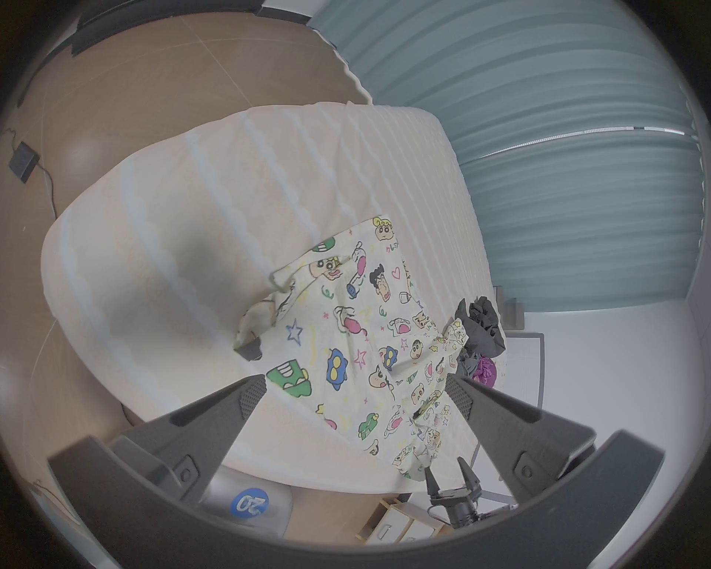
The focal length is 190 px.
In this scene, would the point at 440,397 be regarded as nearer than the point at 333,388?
No

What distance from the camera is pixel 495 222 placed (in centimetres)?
125.6

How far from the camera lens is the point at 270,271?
0.190m

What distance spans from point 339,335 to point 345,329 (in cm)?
1.1

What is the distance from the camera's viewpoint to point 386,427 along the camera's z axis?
10.88 inches

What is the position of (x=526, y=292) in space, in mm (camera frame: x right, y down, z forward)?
(1700, 76, 1505)

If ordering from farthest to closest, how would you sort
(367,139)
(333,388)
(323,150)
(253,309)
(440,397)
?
1. (440,397)
2. (367,139)
3. (323,150)
4. (333,388)
5. (253,309)

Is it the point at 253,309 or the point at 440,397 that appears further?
the point at 440,397

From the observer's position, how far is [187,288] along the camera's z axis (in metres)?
0.131

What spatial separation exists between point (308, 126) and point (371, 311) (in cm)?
30.3

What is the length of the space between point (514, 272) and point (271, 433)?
2040 millimetres

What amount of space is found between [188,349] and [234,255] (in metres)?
0.094

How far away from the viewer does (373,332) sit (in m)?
0.279

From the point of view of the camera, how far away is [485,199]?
1.179 m

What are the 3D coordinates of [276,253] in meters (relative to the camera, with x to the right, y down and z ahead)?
(-0.084, -0.033, 0.195)

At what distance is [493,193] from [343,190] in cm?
141.4

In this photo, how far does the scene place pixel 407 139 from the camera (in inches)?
18.76

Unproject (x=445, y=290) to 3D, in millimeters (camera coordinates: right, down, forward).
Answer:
(265, 18, 532)

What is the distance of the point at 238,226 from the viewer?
0.549 ft

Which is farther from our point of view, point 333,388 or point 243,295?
point 333,388

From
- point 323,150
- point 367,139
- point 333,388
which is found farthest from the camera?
point 367,139

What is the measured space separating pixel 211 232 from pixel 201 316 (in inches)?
2.97

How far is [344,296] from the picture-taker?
0.249 m
